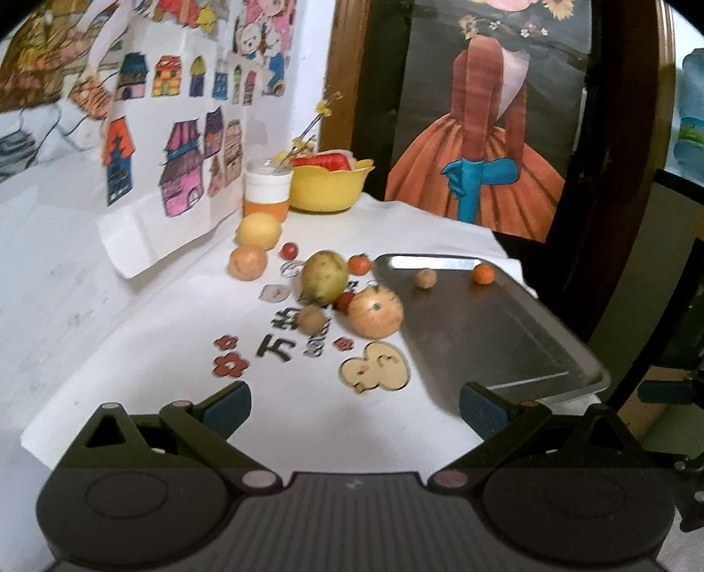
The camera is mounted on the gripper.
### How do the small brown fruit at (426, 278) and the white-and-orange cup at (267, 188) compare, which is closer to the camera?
the small brown fruit

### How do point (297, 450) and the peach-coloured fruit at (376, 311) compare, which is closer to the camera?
point (297, 450)

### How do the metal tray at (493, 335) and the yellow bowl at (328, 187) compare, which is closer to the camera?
the metal tray

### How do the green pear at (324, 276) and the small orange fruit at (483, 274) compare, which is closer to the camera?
the green pear

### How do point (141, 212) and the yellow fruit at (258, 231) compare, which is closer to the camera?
point (141, 212)

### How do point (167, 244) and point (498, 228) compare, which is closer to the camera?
point (167, 244)

